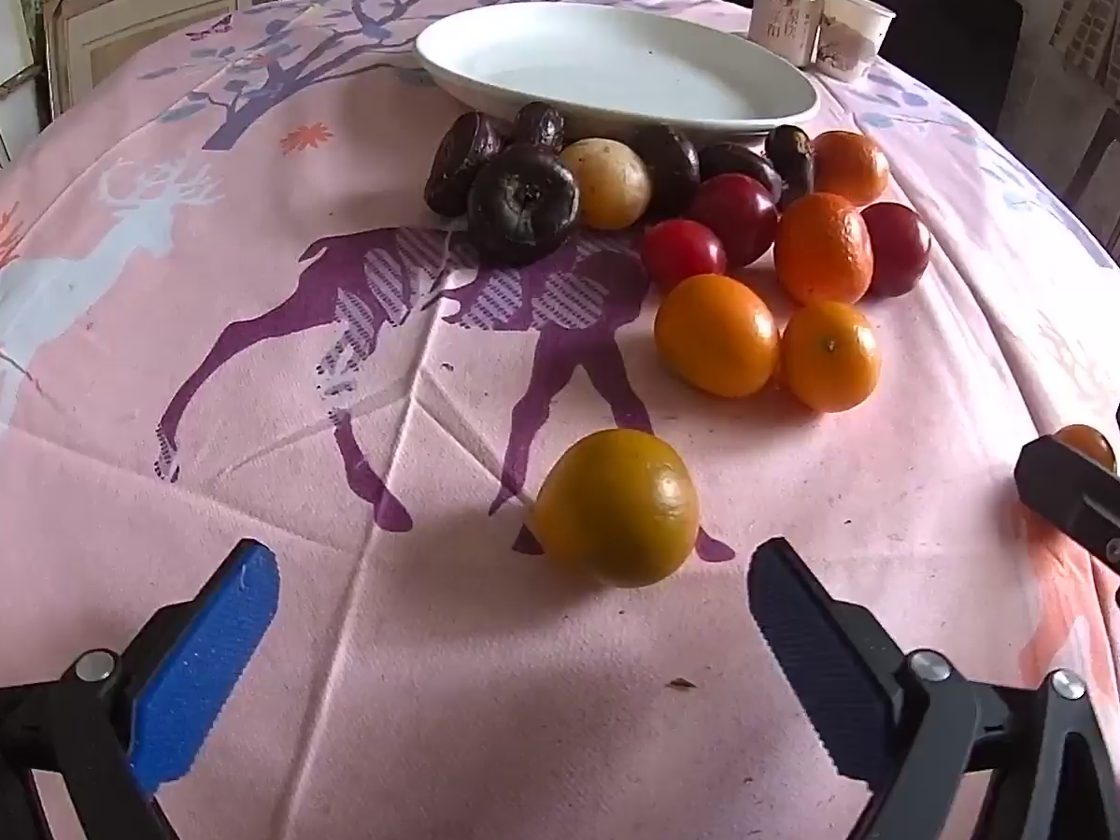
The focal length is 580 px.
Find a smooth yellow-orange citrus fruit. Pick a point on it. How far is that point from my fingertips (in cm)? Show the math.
Where the fingertips would meet: pixel (510, 536), depth ≈ 13.1 cm
Smooth yellow-orange citrus fruit: pixel (617, 507), depth ≈ 11.6 cm
Forward = object depth - fingertip depth = 11.6 - 13.1 = -1.5 cm
Right of the fingertips ≈ 2.2 cm
Down from the fingertips ≈ -1.0 cm
Total distance = √(forward² + right² + down²) = √((-1.5)² + 2.2² + (-1.0)²) = 2.8 cm
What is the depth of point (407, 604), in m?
0.131
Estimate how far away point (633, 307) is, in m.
0.203
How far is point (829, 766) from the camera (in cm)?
9.7
